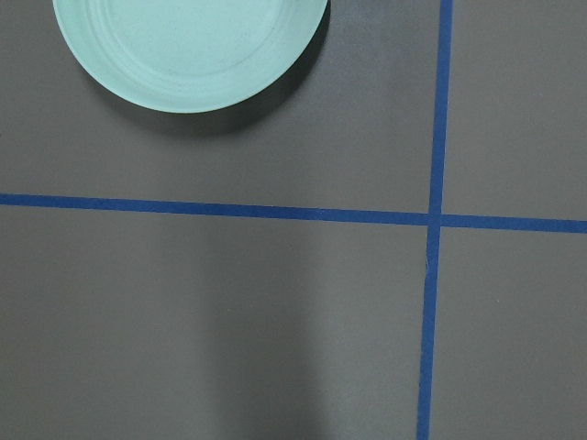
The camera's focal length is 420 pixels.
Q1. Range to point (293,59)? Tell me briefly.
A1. About 13 inches.

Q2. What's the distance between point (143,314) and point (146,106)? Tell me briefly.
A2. Estimated: 7 inches.

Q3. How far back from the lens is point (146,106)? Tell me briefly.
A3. 13 inches.

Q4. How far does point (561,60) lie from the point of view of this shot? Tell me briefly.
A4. That's 13 inches.

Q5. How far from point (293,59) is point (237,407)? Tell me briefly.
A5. Close to 12 inches.

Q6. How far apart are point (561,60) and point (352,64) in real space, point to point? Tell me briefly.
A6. The distance is about 7 inches.

